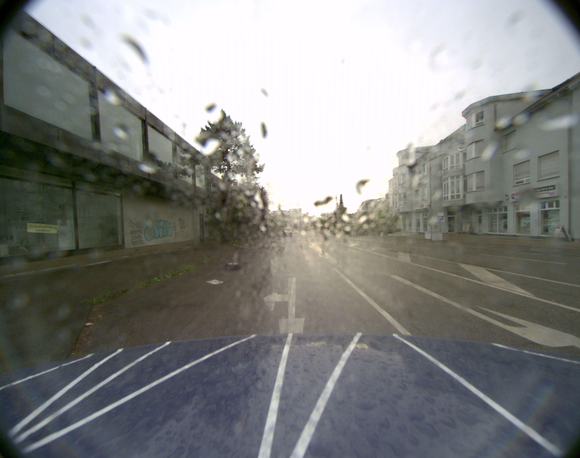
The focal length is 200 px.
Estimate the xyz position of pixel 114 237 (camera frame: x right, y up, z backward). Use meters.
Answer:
(-9.92, -0.37, -11.40)

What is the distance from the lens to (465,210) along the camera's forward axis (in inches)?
893

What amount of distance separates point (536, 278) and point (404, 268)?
3312mm

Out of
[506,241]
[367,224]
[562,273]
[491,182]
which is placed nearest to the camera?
[562,273]

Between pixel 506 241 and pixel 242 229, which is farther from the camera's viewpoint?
pixel 242 229

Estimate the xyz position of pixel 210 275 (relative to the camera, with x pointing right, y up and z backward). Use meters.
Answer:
(-2.93, -1.61, -7.43)

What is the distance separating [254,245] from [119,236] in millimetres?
11714

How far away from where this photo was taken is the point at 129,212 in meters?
10.5

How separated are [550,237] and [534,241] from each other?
0.76 metres

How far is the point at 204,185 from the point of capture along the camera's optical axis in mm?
17493

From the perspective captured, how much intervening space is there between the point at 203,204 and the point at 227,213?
4.72 meters

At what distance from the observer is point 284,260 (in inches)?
439

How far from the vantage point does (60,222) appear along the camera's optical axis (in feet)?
24.4

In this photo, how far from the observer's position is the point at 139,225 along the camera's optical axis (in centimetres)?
1109

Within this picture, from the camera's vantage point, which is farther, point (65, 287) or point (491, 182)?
point (491, 182)

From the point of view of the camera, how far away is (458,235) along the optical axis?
21.4 m

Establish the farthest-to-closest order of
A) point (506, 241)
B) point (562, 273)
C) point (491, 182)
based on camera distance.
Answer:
point (491, 182)
point (506, 241)
point (562, 273)

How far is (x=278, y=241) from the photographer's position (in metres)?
28.1

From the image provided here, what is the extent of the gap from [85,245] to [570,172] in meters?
27.6

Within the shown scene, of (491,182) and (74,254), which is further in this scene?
(491,182)

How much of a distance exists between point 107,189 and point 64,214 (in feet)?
6.47

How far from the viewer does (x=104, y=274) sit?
278 inches

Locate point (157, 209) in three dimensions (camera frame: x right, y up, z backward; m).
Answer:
(-8.28, 1.35, -12.63)
